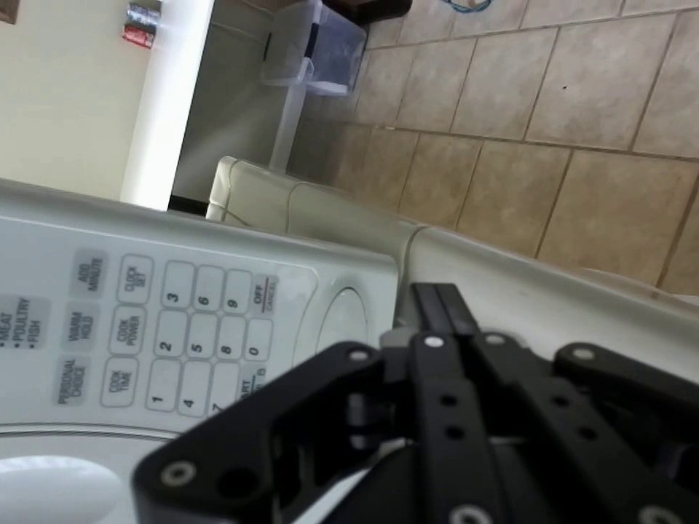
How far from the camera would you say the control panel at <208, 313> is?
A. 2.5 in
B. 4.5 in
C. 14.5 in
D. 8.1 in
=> D. 8.1 in
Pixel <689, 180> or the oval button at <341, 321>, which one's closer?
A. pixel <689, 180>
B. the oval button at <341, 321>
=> B. the oval button at <341, 321>
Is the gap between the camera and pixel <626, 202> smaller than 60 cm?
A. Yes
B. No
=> B. No
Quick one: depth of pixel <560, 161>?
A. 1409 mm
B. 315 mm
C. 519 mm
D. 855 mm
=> A. 1409 mm
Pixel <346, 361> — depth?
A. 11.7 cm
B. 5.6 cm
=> A. 11.7 cm
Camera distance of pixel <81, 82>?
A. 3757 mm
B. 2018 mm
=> B. 2018 mm
